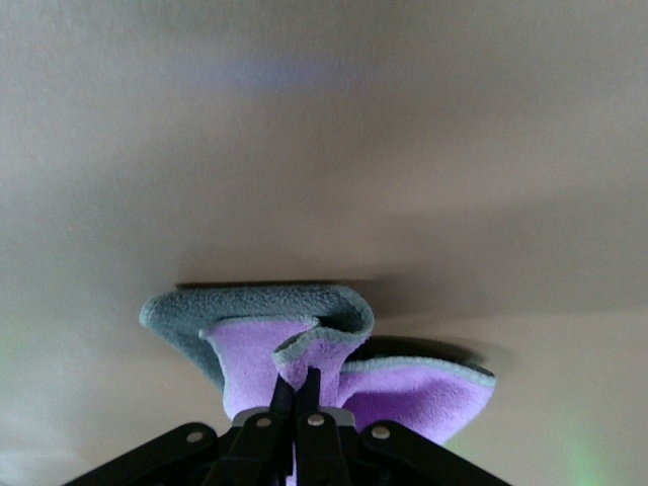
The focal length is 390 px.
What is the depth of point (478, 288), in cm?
15.0
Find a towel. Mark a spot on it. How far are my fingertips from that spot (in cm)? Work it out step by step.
Where the fingertips would meet: pixel (300, 387), depth: about 16.4 cm
Towel: pixel (246, 334), depth: about 17.6 cm
Forward = object depth - fingertip depth = 17.6 - 16.4 = 1.2 cm
Right of the fingertips: about -2.5 cm
Down from the fingertips: about -1.9 cm
Total distance = sqrt(forward^2 + right^2 + down^2) = sqrt(1.2^2 + (-2.5)^2 + (-1.9)^2) = 3.4 cm
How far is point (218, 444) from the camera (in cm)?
11.3
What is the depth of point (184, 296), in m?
0.178
